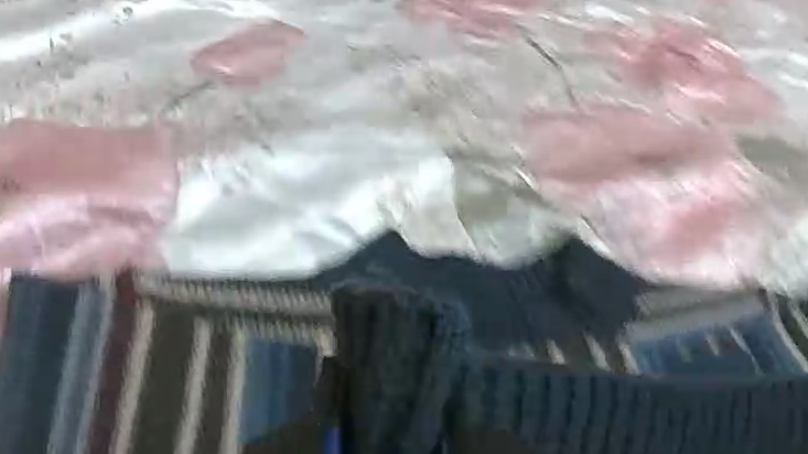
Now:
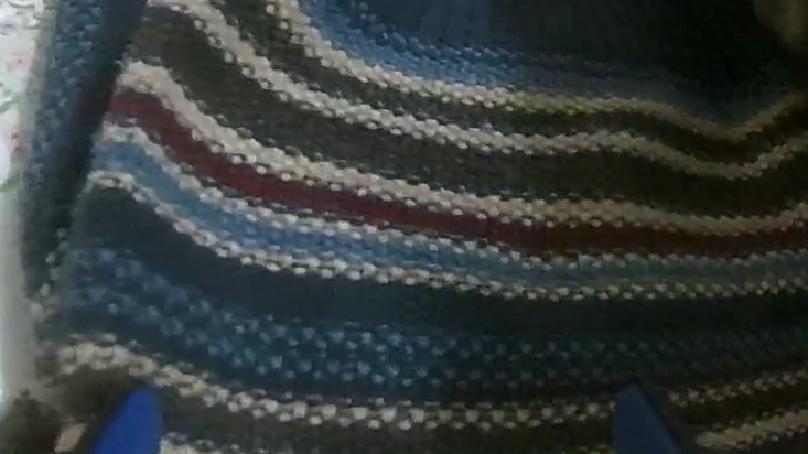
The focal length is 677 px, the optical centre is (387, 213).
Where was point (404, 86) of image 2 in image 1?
out of view
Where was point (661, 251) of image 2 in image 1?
out of view
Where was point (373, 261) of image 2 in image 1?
out of view
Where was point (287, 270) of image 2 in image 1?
out of view
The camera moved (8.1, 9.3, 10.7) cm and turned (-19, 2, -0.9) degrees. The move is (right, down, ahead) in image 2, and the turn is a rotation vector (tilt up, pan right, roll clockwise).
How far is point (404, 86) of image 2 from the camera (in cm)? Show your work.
Same point in image 1: out of view, so can't triangulate
Estimated depth ≈ 17.8 cm
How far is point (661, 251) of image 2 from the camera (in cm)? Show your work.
Same point in image 1: out of view, so can't triangulate
Estimated depth ≈ 17.4 cm
